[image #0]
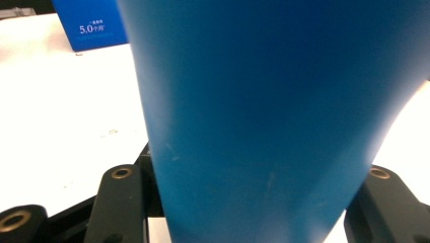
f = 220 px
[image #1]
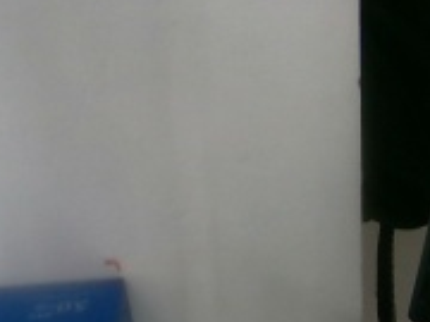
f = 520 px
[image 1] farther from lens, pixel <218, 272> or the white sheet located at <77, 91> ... pixel <218, 272>
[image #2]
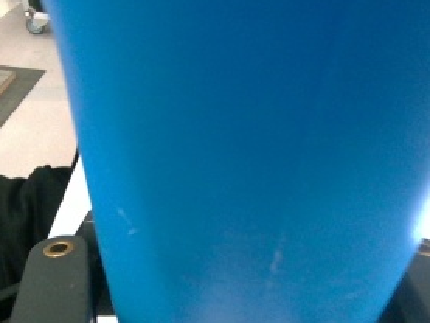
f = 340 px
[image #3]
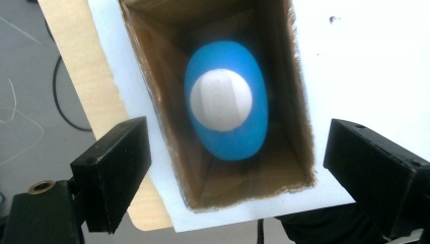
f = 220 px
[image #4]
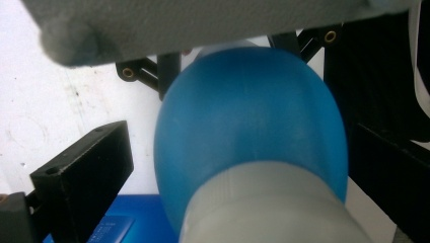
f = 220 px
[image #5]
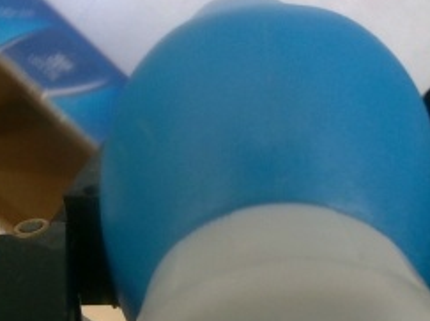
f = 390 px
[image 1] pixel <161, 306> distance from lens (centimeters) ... 32.6
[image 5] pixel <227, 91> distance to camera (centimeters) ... 7.9
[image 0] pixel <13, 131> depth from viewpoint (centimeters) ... 20.6
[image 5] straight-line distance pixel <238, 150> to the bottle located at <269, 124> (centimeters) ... 0.8
